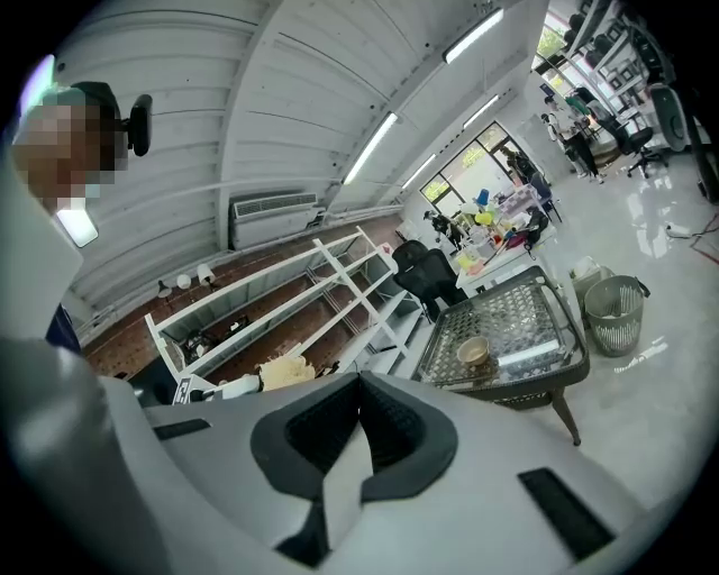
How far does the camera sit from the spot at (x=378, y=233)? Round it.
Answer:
about 4.26 m
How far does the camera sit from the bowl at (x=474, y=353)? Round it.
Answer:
about 0.50 m
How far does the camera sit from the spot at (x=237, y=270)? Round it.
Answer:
about 1.90 m
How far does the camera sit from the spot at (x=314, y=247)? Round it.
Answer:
about 2.81 m
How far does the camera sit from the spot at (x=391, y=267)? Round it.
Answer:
about 2.68 m
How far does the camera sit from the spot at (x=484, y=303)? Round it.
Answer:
about 0.73 m
